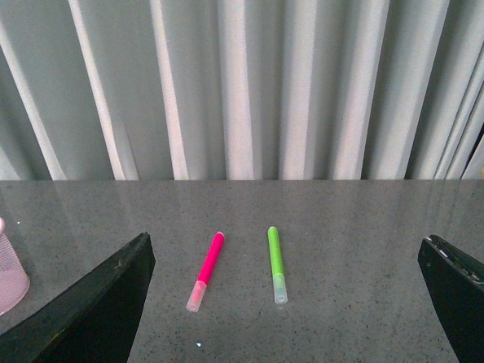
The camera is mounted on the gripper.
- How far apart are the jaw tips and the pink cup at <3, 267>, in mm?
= 427
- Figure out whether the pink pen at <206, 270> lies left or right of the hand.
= left
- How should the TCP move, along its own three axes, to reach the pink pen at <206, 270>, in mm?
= left by 72; down by 263; forward by 233
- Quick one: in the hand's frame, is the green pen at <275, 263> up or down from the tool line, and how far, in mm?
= down by 265
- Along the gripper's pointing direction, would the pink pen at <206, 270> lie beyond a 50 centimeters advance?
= No
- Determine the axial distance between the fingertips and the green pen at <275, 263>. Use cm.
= 25
